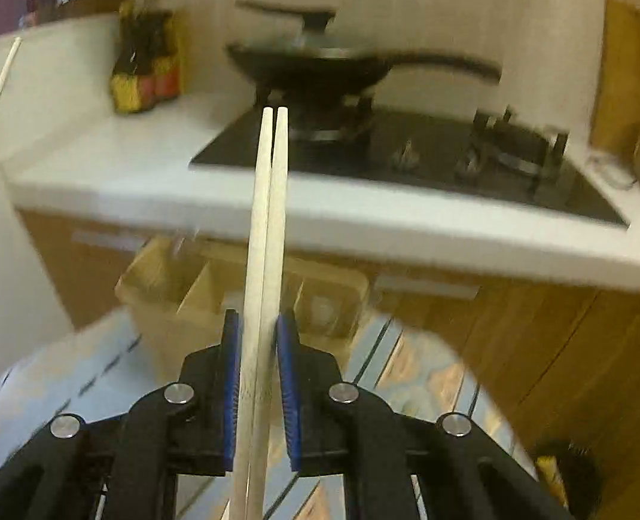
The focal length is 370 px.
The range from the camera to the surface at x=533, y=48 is 72 cm.
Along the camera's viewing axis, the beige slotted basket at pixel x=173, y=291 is 31 cm out.
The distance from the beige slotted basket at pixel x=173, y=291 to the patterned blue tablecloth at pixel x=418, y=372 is 28 cm.
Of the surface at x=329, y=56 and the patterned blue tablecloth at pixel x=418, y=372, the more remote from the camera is the surface at x=329, y=56.
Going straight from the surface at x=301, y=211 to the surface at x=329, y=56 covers 25 cm.
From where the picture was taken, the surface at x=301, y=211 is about 43 cm away.
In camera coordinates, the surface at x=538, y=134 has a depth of 58 cm.
